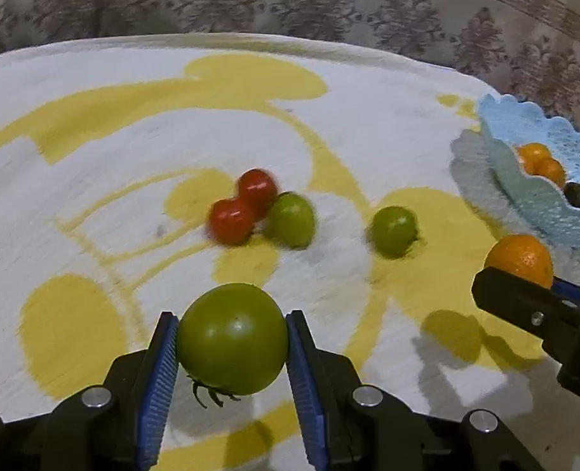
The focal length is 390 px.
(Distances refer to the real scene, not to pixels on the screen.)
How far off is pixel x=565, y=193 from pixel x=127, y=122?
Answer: 41.7 cm
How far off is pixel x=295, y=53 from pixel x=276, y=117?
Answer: 18.0 cm
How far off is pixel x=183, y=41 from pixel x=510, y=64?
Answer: 56.2 cm
